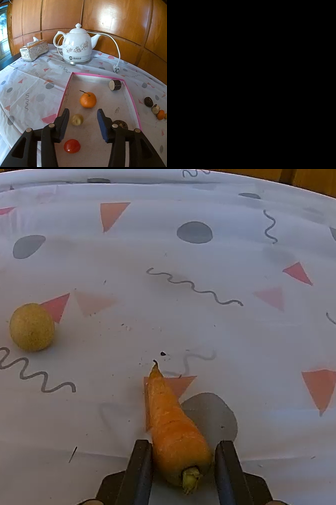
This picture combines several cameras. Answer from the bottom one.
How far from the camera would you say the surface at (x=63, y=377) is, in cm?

~14.4 centimeters.

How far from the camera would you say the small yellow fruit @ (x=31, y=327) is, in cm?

~14.7 centimeters.

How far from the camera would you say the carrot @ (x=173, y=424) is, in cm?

~11.4 centimeters.

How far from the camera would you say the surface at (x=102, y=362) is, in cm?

~15.2 centimeters.

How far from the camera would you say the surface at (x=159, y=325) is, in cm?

~17.3 centimeters.

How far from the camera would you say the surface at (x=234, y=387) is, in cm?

~14.5 centimeters.

